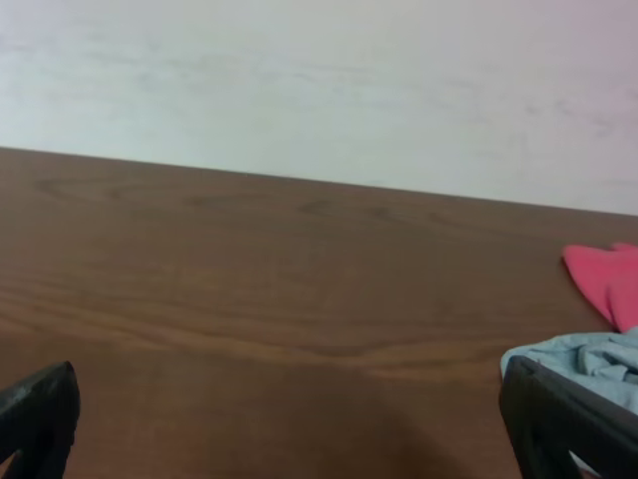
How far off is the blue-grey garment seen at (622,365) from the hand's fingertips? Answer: 31.3 cm
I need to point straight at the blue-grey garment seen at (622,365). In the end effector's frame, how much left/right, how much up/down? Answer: right by 23.2 cm, then down by 13.2 cm
